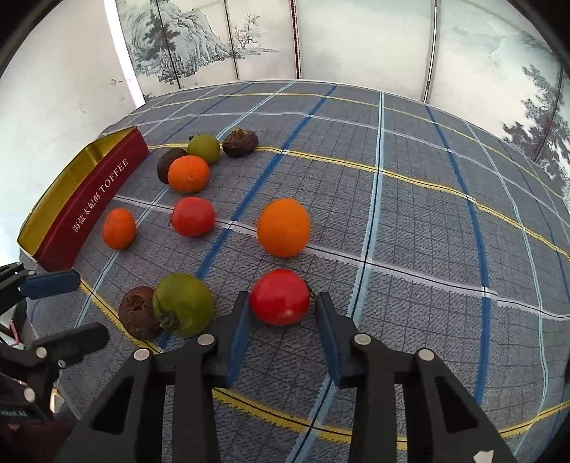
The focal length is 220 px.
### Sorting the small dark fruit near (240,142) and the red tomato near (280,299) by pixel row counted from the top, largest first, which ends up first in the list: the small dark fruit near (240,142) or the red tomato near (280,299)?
the red tomato

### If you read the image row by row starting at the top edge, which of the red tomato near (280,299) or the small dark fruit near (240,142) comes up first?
the small dark fruit

